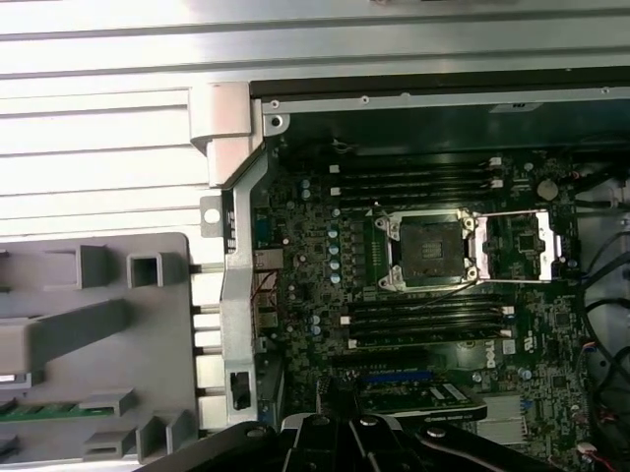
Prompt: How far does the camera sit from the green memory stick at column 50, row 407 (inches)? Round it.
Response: 14 inches

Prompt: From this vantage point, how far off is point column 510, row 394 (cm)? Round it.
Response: 36 centimetres

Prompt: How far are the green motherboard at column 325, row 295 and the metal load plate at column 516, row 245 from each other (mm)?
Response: 187 millimetres

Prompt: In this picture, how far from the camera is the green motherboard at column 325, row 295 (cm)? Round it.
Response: 36 centimetres

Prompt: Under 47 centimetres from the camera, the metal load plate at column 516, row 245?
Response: yes

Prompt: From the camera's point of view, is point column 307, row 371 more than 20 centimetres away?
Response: yes

